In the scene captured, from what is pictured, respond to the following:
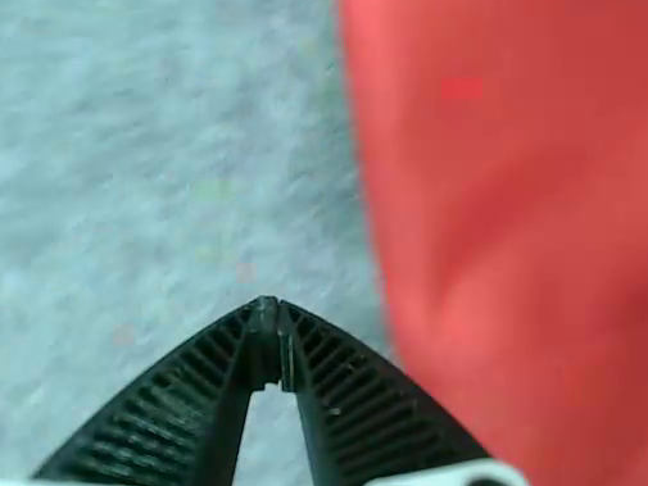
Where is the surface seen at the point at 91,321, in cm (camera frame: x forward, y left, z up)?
(16.0, 6.4, -2.2)

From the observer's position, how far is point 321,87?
14.3 centimetres

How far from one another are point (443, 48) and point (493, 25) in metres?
0.012

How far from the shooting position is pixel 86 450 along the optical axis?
0.085m

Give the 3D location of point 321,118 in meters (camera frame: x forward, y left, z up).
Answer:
(0.145, 0.001, 0.031)

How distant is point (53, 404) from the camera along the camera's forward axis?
6.62 inches

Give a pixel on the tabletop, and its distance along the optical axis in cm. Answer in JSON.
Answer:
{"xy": [62, 107], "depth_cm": 14.4}

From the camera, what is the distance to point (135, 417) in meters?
0.092

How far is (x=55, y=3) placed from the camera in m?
0.137

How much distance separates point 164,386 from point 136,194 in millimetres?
67

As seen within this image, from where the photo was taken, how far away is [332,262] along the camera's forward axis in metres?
0.155

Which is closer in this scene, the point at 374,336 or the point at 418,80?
the point at 418,80

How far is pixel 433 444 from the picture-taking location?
0.289ft

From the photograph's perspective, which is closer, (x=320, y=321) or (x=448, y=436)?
(x=448, y=436)

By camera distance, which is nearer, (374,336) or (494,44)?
(494,44)

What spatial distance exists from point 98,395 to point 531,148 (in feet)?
0.441

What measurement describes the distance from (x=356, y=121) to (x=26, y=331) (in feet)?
0.353

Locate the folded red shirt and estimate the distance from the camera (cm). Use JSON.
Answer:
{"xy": [549, 171], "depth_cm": 14.3}

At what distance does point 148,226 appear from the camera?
0.501 ft
